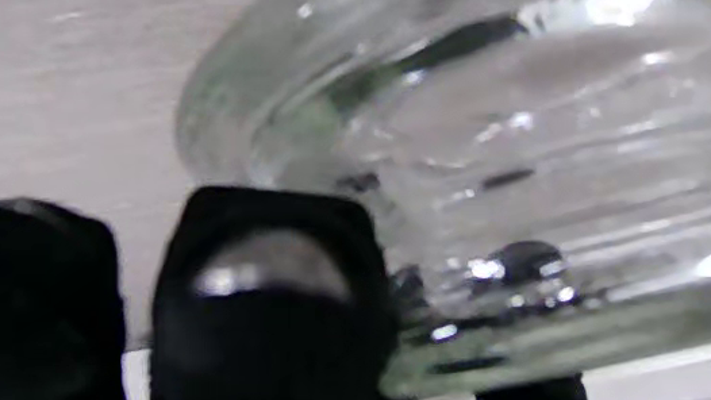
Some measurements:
Q: what is distance of point (191, 15) to the camera
In centimeters, please.
A: 13.3
Q: Tell me the distance between point (88, 56) and point (0, 185). In centimeters, please.
A: 7.1
Q: Which is nearer to us in this shot, point (93, 120) or point (153, 50)?
A: point (153, 50)
Q: Is the distance from the camera to point (0, 185) greater than the distance to point (120, 80)?
A: yes
Q: Give an estimate of the distance between point (191, 15) and point (120, 80). In centimeters, please.
A: 2.7
Q: Estimate the distance between the camera and point (162, 92). In centimeters, please.
A: 15.9
Q: Point (88, 56) — depth? In centimeters, please.
A: 14.0
